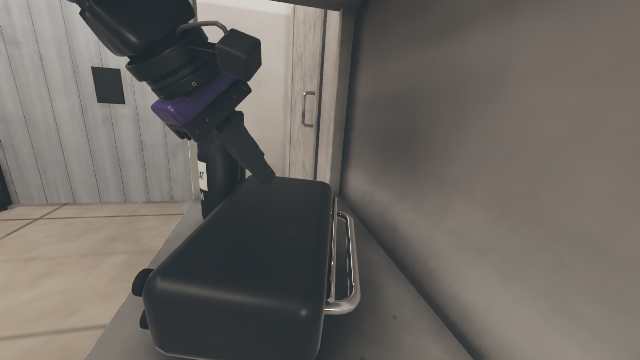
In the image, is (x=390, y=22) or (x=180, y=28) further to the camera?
(x=390, y=22)

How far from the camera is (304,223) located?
0.898 feet

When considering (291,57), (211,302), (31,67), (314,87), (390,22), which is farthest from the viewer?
(31,67)

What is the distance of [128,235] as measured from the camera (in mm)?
1852

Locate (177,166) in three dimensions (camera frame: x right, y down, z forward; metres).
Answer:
(-1.353, -0.128, 2.357)

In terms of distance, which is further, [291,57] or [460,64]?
[291,57]

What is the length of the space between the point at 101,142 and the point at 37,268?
1.130 m

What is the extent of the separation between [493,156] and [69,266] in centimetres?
215.3

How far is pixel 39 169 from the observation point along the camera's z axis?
2119 millimetres

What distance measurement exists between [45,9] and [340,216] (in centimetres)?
284.5

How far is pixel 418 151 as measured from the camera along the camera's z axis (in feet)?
1.109

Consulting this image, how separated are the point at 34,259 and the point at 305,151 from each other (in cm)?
184.4

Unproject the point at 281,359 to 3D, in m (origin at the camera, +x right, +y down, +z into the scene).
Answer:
(-0.030, 0.140, 0.193)

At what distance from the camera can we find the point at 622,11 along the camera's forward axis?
0.483 feet

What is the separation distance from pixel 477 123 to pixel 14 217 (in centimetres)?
316.2

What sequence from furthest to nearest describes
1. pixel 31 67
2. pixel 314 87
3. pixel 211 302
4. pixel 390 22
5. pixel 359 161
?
pixel 31 67 > pixel 314 87 > pixel 359 161 > pixel 390 22 > pixel 211 302

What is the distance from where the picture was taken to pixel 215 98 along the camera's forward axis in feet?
0.769

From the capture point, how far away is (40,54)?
1.903 metres

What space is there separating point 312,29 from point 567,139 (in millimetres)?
993

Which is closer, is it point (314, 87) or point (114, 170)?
point (314, 87)

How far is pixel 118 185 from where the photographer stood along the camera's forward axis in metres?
2.292

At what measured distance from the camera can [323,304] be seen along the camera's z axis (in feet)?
0.639

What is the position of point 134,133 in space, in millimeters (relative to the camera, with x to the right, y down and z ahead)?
(-1642, -412, 2198)
